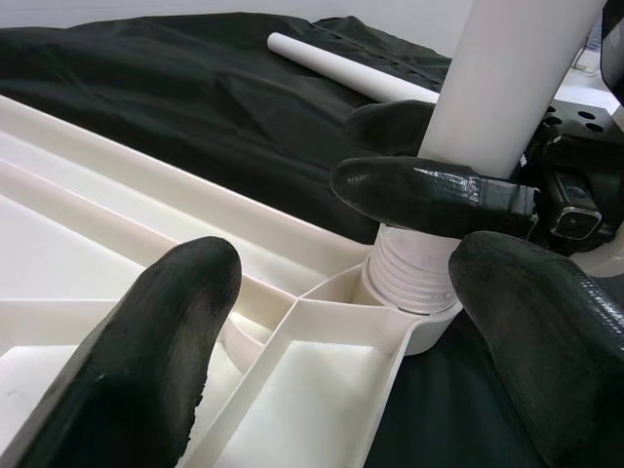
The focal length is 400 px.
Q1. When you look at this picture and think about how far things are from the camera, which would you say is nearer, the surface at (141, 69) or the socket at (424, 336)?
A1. Looks like the socket at (424, 336).

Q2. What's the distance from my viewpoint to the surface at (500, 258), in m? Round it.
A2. Close to 0.08 m.

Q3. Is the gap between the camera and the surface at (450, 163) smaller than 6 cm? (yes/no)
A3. No.

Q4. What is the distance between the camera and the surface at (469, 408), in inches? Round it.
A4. It's 7 in away.

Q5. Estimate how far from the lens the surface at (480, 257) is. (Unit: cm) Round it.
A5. Roughly 9 cm.

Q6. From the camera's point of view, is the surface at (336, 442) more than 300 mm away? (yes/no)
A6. No.

